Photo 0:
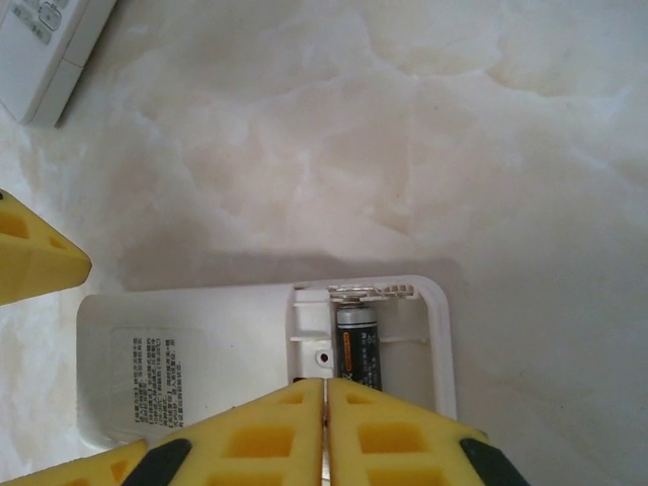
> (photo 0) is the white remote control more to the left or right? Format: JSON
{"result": "left"}
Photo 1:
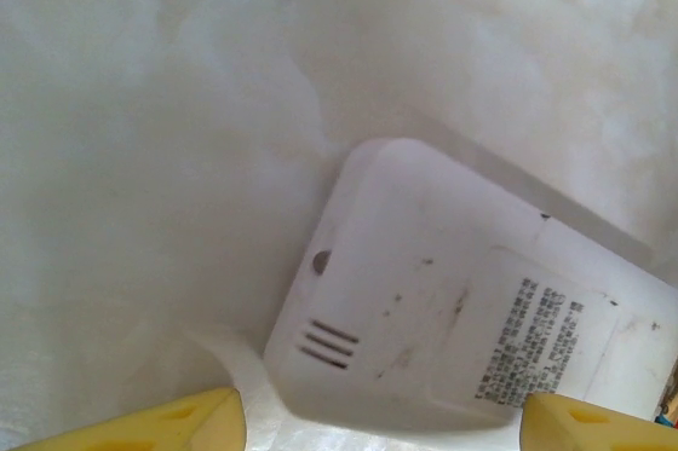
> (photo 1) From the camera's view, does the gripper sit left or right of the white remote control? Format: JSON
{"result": "left"}
